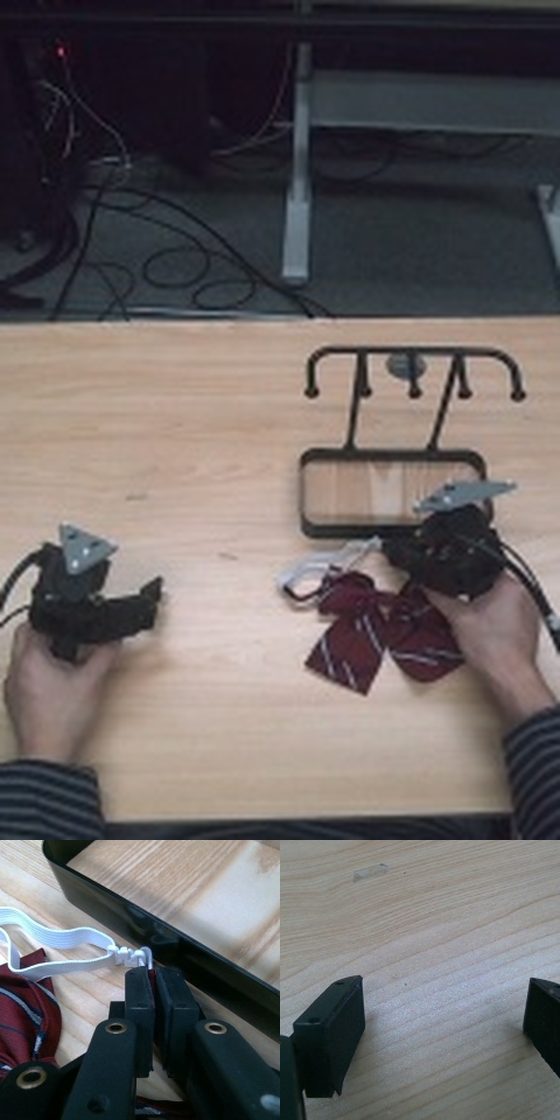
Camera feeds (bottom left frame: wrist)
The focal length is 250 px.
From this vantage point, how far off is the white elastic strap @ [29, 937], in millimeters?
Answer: 136 mm
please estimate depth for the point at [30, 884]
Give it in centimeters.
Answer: 15.4 cm
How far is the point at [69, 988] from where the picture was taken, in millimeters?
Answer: 120 mm
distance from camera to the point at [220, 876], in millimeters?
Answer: 131 mm
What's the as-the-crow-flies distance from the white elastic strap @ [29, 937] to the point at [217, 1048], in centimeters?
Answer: 11.5 cm
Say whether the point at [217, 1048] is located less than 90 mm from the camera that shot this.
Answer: yes
